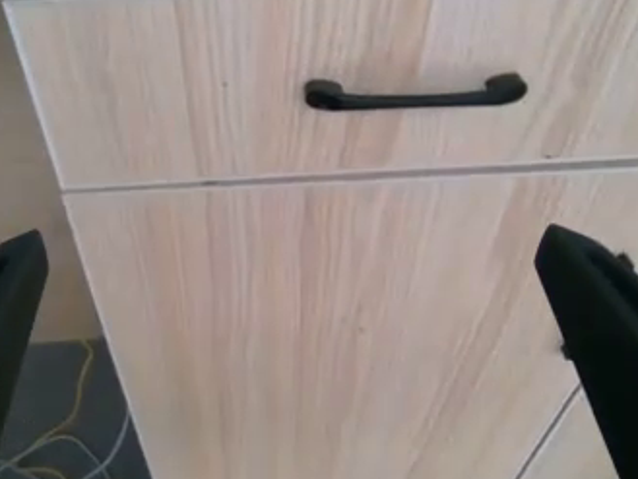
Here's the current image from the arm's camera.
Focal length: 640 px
Input: Can you tell if the surface at 543,159 is more than 60 cm away from the camera?
Output: no
Input: Tell me the distance from the viewpoint to the surface at 177,200. Give it in centimeters. Digits only.
Output: 39.6
Input: Which of the two, the surface at 466,289 or the surface at 315,450, is further from the camera?
Output: surface at 315,450
